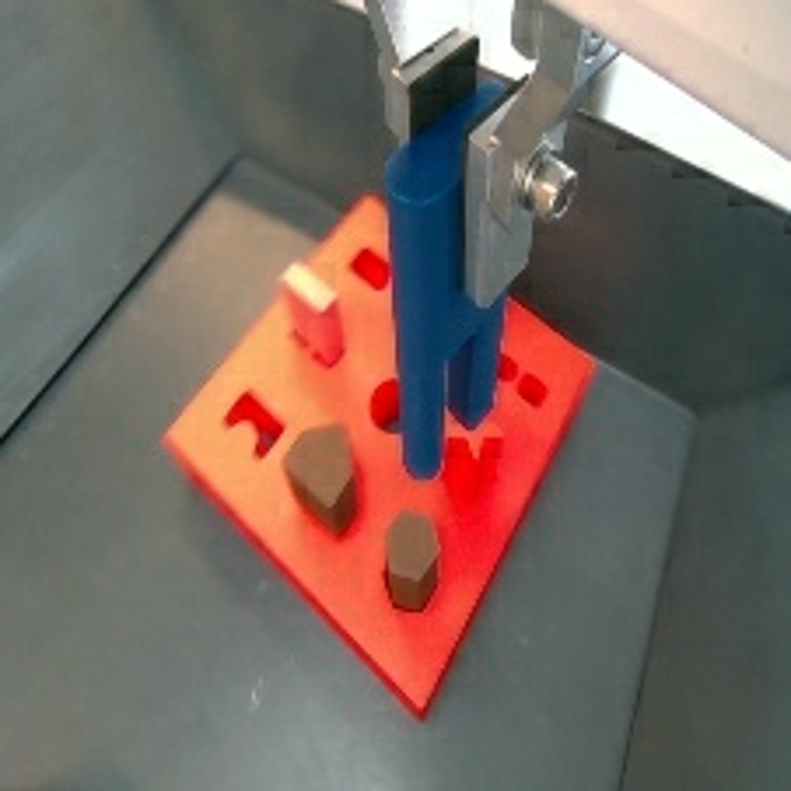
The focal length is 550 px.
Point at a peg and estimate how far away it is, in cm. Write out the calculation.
Position in the image: (323, 474)
Endpoints: (288, 479), (355, 479)
Apparent size = 355 - 288 = 67 px
Real size ≈ 4.0 cm
Distance from the camera = focal length * real size / apparent size = 550 * 4.0 / 67 = 32.8 cm
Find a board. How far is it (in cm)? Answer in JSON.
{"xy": [260, 477], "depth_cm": 37.8}
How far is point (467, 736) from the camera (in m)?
0.36
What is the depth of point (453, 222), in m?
0.13
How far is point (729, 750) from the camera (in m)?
0.32
